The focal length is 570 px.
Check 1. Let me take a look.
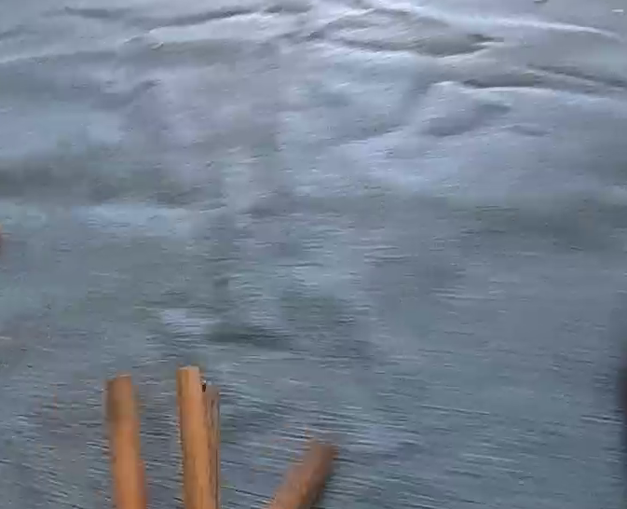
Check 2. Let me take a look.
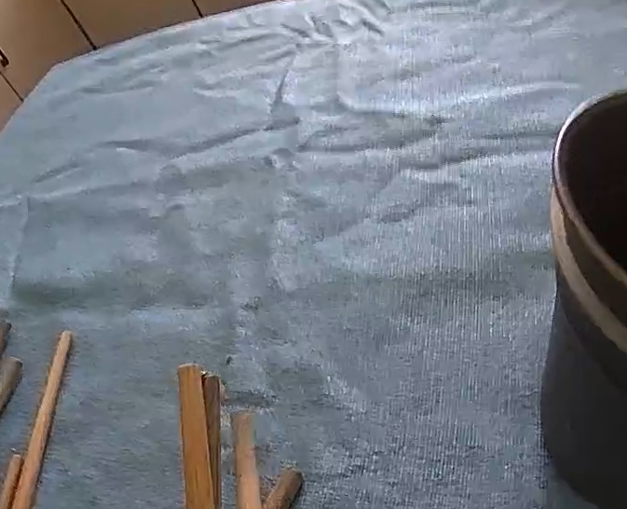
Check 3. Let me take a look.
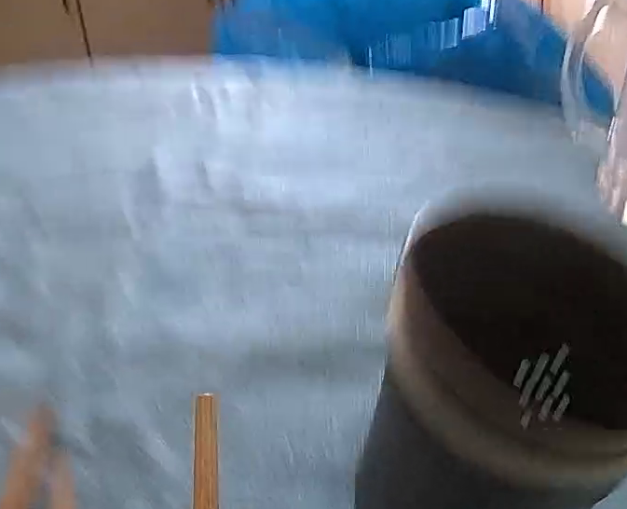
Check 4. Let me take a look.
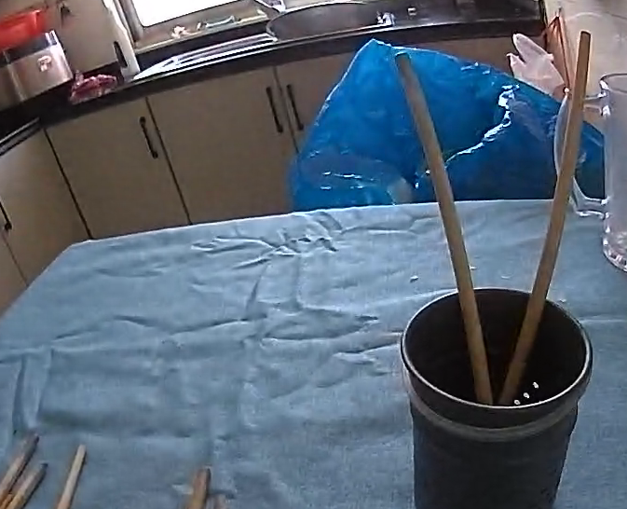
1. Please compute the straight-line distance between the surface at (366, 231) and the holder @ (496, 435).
36.3 cm.
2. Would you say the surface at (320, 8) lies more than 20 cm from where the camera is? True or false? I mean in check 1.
True.
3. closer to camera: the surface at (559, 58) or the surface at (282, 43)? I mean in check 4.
The surface at (559, 58).
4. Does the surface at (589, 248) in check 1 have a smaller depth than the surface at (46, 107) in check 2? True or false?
True.
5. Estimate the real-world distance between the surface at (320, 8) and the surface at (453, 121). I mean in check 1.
9.7 cm.
